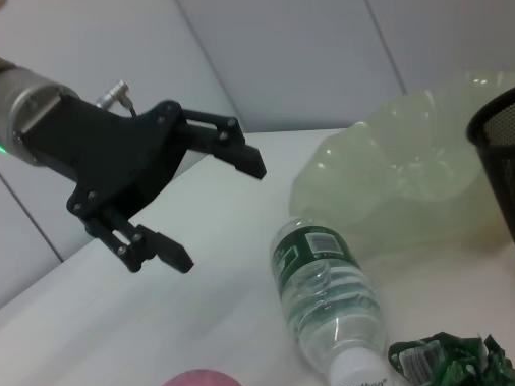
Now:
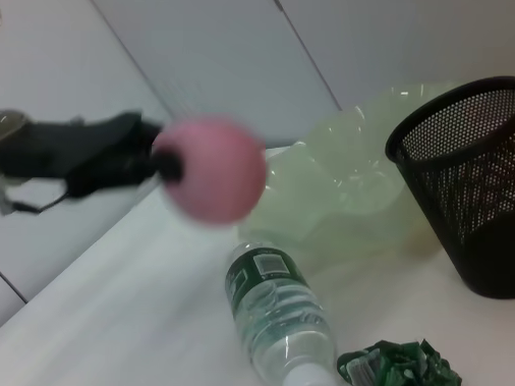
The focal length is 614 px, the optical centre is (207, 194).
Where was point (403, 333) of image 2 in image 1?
[462, 327]
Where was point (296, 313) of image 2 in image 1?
[349, 294]
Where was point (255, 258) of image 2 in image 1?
[307, 235]
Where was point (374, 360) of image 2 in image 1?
[430, 351]
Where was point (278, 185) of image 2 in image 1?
[333, 165]
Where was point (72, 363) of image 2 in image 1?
[108, 325]
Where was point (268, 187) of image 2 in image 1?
[322, 166]
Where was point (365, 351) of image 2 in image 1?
[422, 342]
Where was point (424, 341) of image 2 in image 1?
[490, 337]
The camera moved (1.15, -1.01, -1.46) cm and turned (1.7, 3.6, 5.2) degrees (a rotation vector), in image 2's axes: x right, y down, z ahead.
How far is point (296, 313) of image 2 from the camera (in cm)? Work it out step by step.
Match in image 1: (349, 294)
Lens distortion: small
With the camera's turn undone = (349, 294) rotated by (-1.7, -3.6, -5.2) degrees = (319, 300)
Parallax in x = 319 - 296 = 23 px
Pixels from centre = 319 - 207 = 112 px
Depth = (focal length * move right - pixels from centre * move ahead) / parallax = (614 * 1.15 - 112 * (-1.46)) / 23 = (706.1 - (-163.52)) / 23 = 869.62 / 23 = 37.8 cm
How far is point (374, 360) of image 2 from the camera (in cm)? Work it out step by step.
Match in image 1: (430, 351)
Lens distortion: small
With the camera's turn undone = (430, 351) rotated by (-1.7, -3.6, -5.2) degrees = (403, 348)
Parallax in x = 403 - 374 = 29 px
Pixels from centre = 403 - 207 = 196 px
Depth = (focal length * move right - pixels from centre * move ahead) / parallax = (614 * 1.15 - 196 * (-1.46)) / 29 = (706.1 - (-286.16)) / 29 = 992.26 / 29 = 34.2 cm
